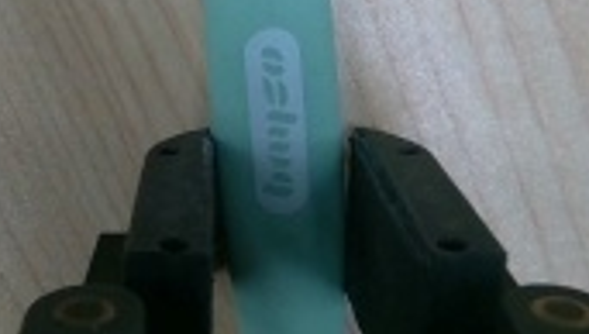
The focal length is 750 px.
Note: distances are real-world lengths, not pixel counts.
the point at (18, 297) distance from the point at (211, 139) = 4.2 centimetres
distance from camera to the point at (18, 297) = 11.0 centimetres
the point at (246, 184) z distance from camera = 8.7 centimetres
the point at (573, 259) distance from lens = 11.8 centimetres
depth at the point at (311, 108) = 8.5 centimetres
